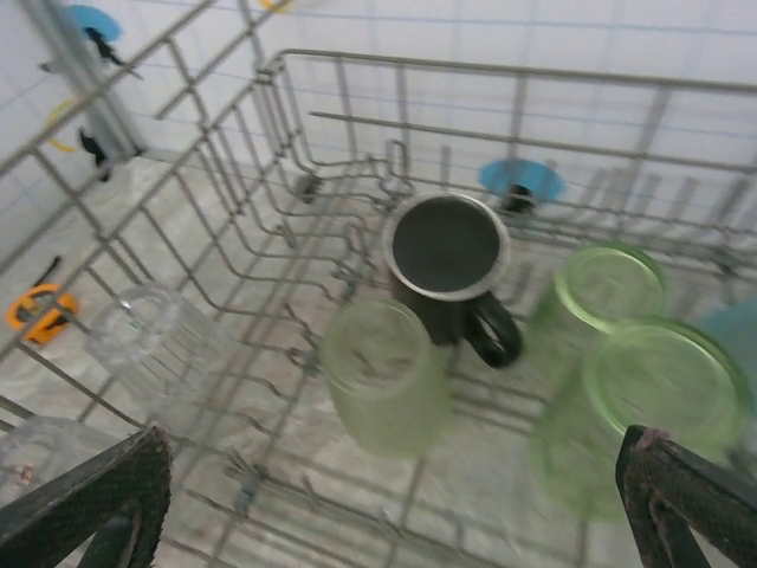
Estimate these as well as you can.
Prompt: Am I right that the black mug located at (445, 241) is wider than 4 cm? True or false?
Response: True

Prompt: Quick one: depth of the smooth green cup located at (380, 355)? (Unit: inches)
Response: 9.6 in

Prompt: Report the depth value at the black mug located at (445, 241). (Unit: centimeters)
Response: 30.4 cm

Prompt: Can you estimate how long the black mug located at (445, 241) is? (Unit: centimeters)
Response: 10.9 cm

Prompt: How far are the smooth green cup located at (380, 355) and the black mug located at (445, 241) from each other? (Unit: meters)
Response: 0.098 m

